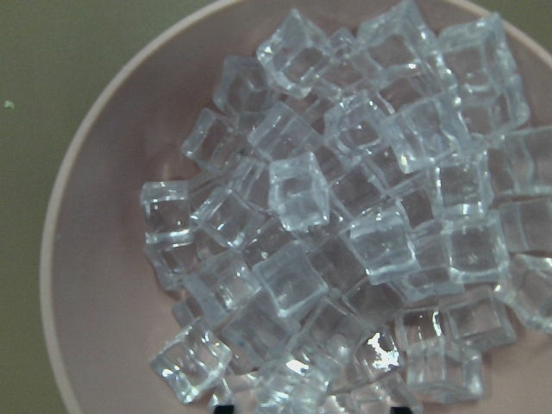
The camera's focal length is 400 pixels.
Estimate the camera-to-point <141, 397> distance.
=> 15.2 cm.
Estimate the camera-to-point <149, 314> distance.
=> 17.2 cm.
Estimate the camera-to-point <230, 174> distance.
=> 17.7 cm.
